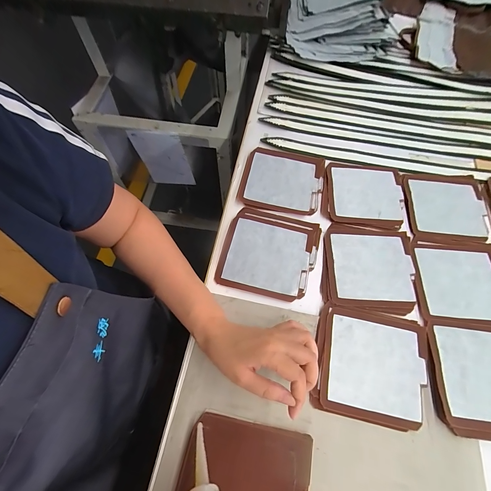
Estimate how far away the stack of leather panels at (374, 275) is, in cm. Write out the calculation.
Edges: (322, 270), (414, 270)
Actual size ≈ 14.3 cm
Size in the image = 414 - 322 = 92 px
Focal length ≈ 260 px
Distance from the camera = focal length · actual size / size in the image = 260 · 14.3 / 92 = 40.4 cm
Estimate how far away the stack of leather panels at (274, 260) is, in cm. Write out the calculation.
Edges: (223, 243), (314, 266)
Actual size ≈ 14.8 cm
Size in the image = √((314 - 223)² + (266 - 243)²) = 94 px
Distance from the camera = focal length · actual size / size in the image = 260 · 14.8 / 94 = 40.9 cm
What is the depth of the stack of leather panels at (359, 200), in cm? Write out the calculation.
Edges: (324, 190), (402, 190)
Actual size ≈ 13.8 cm
Size in the image = 402 - 324 = 78 px
Distance from the camera = focal length · actual size / size in the image = 260 · 13.8 / 78 = 46.0 cm
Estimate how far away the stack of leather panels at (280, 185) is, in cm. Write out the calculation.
Edges: (242, 174), (321, 189)
Actual size ≈ 14.5 cm
Size in the image = √((321 - 242)² + (189 - 174)²) = 80 px
Distance from the camera = focal length · actual size / size in the image = 260 · 14.5 / 80 = 47.1 cm
